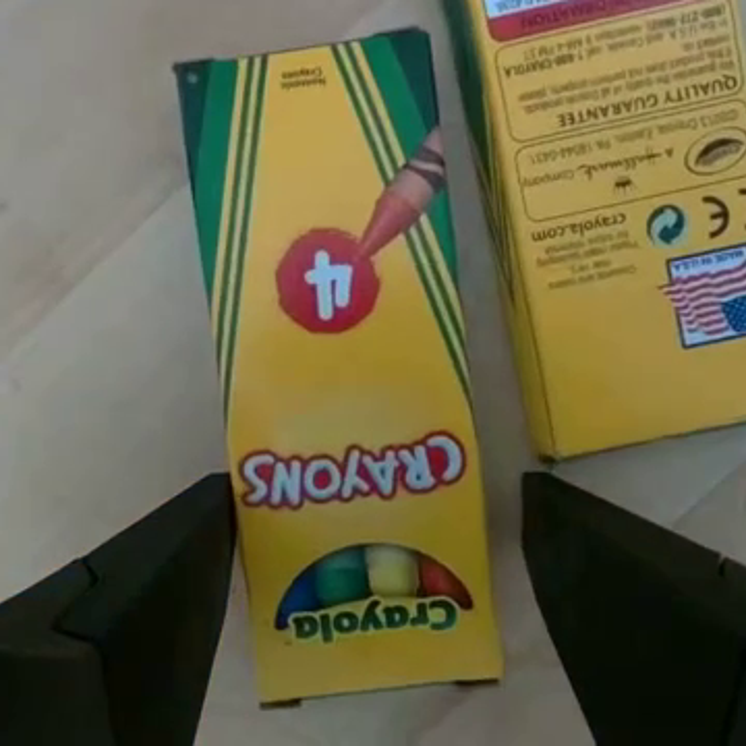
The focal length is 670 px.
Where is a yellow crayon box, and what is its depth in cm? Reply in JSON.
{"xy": [338, 355], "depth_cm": 9.4}
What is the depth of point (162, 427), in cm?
10.1
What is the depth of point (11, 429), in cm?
10.1
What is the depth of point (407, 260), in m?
0.092
